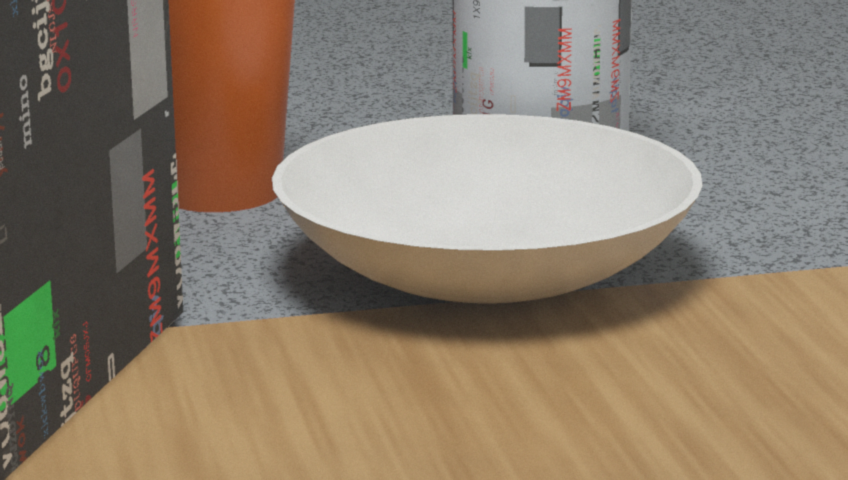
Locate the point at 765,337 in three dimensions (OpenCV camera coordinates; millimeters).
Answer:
(108, 31, 682)

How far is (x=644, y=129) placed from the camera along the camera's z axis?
0.901 m

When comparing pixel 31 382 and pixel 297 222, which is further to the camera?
pixel 297 222

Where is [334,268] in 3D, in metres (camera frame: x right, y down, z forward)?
(-0.031, 0.010, 0.749)

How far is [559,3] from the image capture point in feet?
2.590

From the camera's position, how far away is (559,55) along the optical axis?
796 millimetres

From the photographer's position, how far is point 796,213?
0.800 m

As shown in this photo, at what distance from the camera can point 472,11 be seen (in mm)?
804

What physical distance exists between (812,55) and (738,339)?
36.0cm

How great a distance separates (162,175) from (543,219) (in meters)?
0.159

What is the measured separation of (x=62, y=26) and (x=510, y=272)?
6.41 inches

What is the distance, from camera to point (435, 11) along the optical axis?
3.592 ft

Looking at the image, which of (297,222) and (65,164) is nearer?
(65,164)

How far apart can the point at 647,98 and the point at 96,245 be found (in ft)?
1.224

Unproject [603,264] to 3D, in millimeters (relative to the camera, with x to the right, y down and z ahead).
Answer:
(57, 8, 683)

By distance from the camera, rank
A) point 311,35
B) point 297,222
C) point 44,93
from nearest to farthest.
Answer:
point 44,93
point 297,222
point 311,35

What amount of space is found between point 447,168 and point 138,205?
16.2 centimetres

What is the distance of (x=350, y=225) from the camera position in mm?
753

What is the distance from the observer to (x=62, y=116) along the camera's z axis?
0.602 meters

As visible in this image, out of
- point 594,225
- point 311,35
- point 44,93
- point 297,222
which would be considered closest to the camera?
point 44,93

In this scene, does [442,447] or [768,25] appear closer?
[442,447]

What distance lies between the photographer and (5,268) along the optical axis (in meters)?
0.577

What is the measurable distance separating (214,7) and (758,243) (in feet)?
0.696
